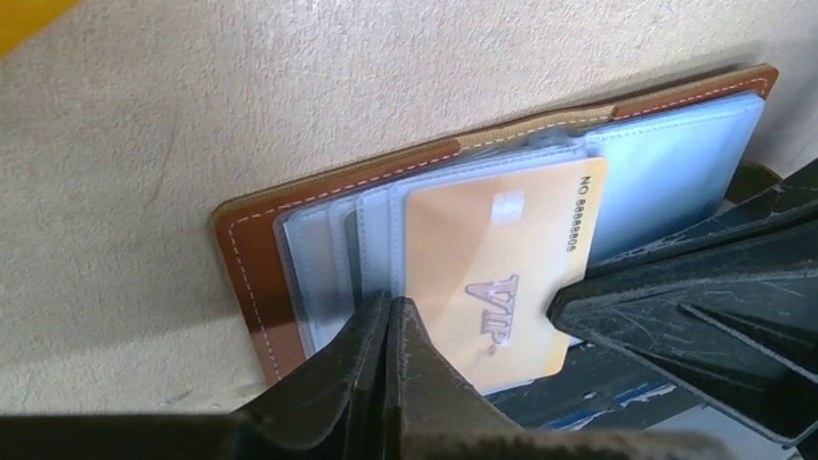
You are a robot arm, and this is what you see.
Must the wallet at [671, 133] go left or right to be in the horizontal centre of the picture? left
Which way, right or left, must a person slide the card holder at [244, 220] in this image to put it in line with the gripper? right
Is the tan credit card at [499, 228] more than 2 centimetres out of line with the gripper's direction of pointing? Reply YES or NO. YES
